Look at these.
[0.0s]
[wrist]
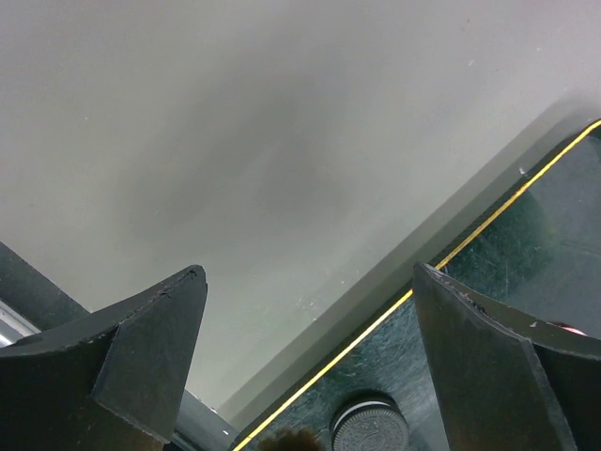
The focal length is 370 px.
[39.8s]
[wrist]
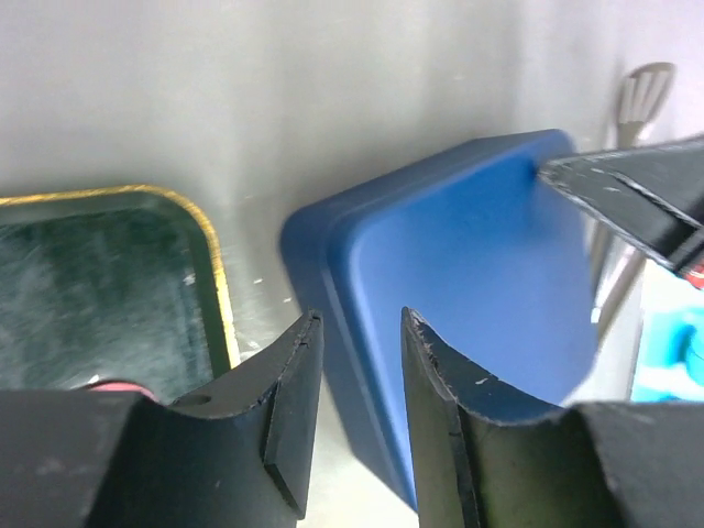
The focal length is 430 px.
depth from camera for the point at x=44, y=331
181 mm.
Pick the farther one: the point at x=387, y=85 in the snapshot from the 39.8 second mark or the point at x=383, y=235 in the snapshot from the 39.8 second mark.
The more distant is the point at x=387, y=85 in the snapshot from the 39.8 second mark.
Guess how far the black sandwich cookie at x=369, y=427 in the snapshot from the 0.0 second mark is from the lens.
The depth is 209 mm.
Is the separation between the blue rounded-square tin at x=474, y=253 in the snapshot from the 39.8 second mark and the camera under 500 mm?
yes
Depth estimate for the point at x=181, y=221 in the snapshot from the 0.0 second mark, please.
The point at x=181, y=221 in the snapshot from the 0.0 second mark sits about 189 mm away.
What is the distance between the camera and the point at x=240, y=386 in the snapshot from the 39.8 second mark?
I'd estimate 82 mm.
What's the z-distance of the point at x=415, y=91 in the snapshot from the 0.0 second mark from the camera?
The depth is 193 mm.
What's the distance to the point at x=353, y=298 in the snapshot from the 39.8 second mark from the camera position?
About 188 mm.
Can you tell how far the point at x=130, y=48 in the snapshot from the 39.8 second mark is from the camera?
Close to 187 mm.
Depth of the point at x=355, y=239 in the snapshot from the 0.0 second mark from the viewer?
203 mm.
